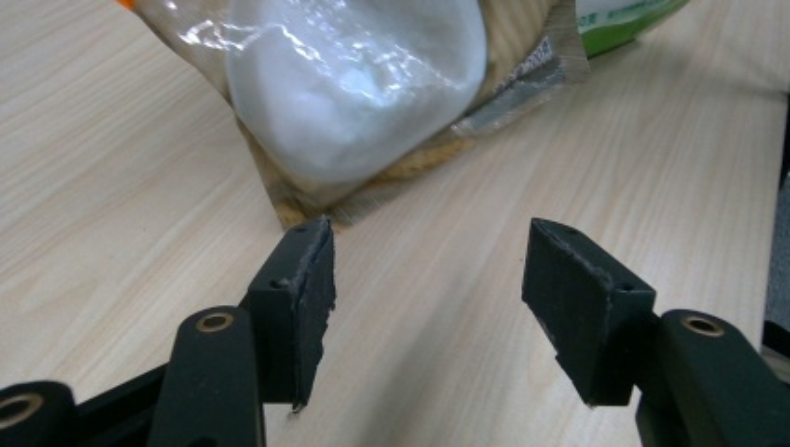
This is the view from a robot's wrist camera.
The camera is 153 millimetres above the table.
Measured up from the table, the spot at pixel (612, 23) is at 33 millimetres.
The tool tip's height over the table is 54 millimetres.
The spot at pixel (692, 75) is 0 millimetres above the table.
